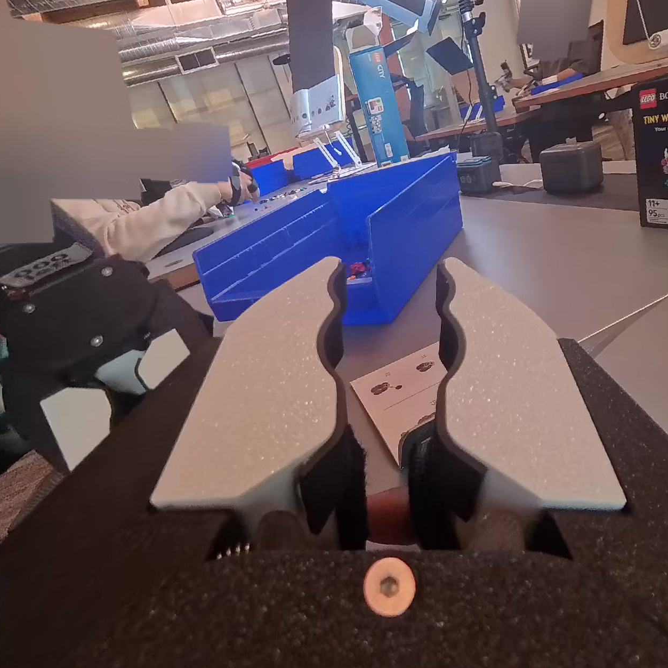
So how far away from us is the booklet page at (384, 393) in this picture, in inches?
12

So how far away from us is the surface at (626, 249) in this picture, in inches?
14

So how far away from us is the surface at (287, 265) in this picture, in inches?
22

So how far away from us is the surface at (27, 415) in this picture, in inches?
10

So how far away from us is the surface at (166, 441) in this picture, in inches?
3

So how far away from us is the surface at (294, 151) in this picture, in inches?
70

